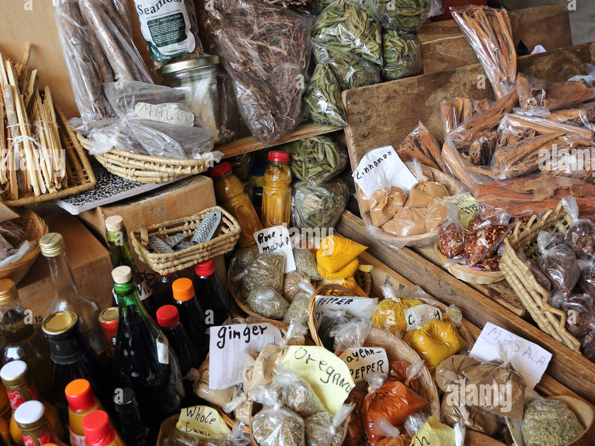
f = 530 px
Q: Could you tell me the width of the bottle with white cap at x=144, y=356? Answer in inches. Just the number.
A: 3.5
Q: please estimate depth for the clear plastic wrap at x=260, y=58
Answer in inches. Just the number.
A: 41.1
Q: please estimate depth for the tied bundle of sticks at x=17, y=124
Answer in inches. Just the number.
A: 33.9
